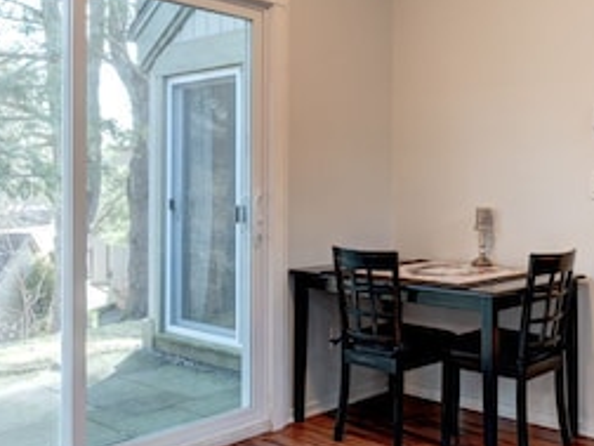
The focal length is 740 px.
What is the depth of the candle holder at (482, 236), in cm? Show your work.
Opposite edges: (484, 206), (483, 266)
Real size ≈ 31.5 cm
Size in pixels = √((484 − 483)² + (266 − 206)²) = 60 px
Distance from the camera = focal length × real size ÷ size in pixels = 740 × 31.5 ÷ 60 = 388.5 cm
